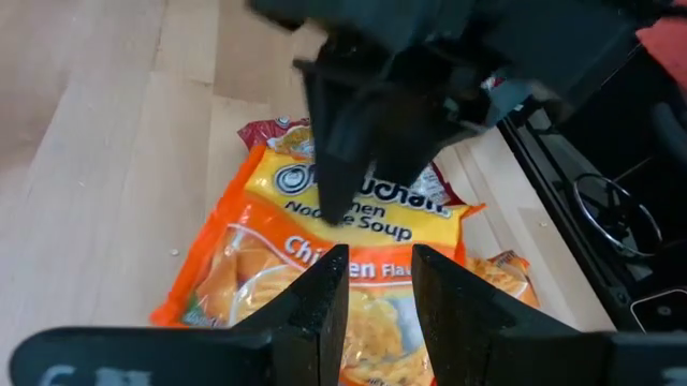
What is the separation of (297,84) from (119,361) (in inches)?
12.65

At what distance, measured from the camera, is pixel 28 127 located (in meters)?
0.209

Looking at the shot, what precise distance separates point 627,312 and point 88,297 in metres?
0.387

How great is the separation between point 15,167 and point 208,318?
0.143 meters

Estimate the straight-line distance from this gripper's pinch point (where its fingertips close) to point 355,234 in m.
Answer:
0.064

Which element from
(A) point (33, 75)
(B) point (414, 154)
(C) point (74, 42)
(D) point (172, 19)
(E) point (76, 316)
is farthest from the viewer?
(D) point (172, 19)

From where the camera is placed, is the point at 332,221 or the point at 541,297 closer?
the point at 332,221

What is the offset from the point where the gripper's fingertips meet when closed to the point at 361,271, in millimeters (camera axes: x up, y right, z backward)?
(-17, -3, -55)

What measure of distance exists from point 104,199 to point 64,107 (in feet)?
0.261

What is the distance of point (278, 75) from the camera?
0.329 m

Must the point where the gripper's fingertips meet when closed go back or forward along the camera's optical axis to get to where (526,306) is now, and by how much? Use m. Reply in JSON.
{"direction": "back", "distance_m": 0.042}

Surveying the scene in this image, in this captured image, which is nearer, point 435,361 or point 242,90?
point 435,361

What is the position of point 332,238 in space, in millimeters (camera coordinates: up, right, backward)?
(-21, -7, -172)

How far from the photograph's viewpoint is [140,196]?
208 millimetres

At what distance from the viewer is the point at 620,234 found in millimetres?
1645

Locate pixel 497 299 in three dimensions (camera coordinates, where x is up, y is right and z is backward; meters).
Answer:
(-0.020, 0.030, -0.069)

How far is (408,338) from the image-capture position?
158 mm

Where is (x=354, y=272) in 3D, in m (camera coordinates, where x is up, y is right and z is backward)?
(-0.036, 0.004, -0.164)

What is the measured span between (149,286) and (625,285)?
1.258 ft

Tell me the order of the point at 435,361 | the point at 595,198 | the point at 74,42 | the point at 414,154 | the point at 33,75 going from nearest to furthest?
the point at 435,361 < the point at 414,154 < the point at 33,75 < the point at 74,42 < the point at 595,198

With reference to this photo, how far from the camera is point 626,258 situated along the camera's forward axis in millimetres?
1620

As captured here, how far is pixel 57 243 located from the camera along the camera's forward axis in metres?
0.177

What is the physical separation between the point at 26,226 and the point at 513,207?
366 mm

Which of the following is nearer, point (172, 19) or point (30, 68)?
point (30, 68)

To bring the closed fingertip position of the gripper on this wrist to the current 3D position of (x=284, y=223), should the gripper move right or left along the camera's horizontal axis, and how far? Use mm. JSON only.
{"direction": "left", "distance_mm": 42}

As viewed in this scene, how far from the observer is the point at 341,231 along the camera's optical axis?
0.573ft

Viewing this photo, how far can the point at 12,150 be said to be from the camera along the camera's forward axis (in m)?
0.197
